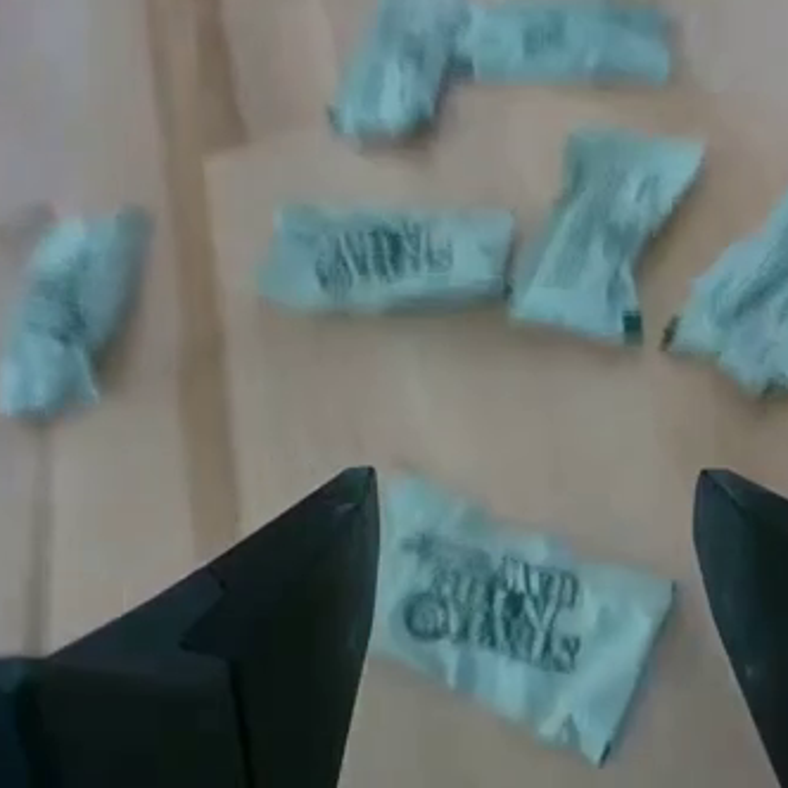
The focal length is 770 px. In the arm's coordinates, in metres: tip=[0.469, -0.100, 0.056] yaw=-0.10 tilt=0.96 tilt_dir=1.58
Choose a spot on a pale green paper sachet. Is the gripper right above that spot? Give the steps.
Pale green paper sachet: pixel (523, 623)
Where the gripper would land: (556, 587)
Offset right in the image ≈ -0.006 m
Offset up in the image ≈ -0.006 m
Image right, in the arm's axes = (cos(yaw), sin(yaw)) = (cos(-0.10), sin(-0.10)) = (0.995, -0.100)
Image up, in the arm's axes = (-sin(yaw), cos(yaw)) = (0.100, 0.995)
Move = offset right · image right + offset up · image up = -0.006 · (0.995, -0.100) + (-0.006) · (0.100, 0.995) = (-0.007, -0.005) m
Goal = tip + move = (0.469, -0.100) + (-0.007, -0.005) = (0.462, -0.105) m
Length of the move = √((-0.007)² + (-0.005)²) = 0.009 m
Lined up (within 0.02 m)? 0.009 < 0.02, so yes
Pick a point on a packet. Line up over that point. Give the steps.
Packet: pixel (630, 169)
Where the gripper would land: (556, 587)
Offset right in the image ≈ 0.025 m
Offset up in the image ≈ 0.095 m
Image right, in the arm's axes = (cos(yaw), sin(yaw)) = (cos(-0.10), sin(-0.10)) = (0.995, -0.100)
Image up, in the arm's axes = (-sin(yaw), cos(yaw)) = (0.100, 0.995)
Move = offset right · image right + offset up · image up = 0.025 · (0.995, -0.100) + 0.095 · (0.100, 0.995) = (0.034, 0.092) m
Goal = tip + move = (0.469, -0.100) + (0.034, 0.092) = (0.503, -0.008) m
Length of the move = √(0.034² + 0.092²) = 0.098 m
Lined up to begin with (within 0.02 m)? 0.098 ≥ 0.02, so no
